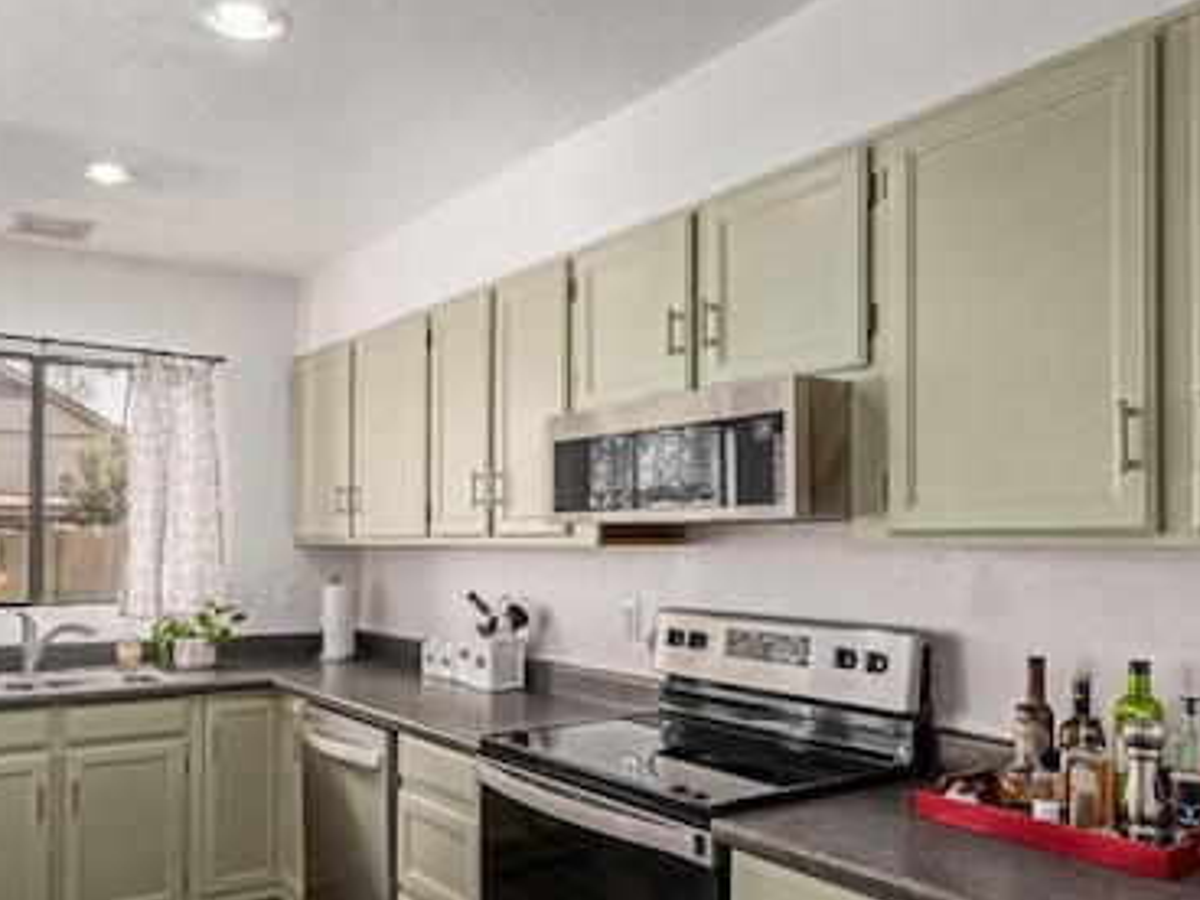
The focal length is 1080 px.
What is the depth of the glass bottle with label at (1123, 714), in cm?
176.7
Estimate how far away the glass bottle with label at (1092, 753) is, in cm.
170.6
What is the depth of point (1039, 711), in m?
1.905
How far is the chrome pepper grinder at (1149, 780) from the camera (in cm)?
165.4
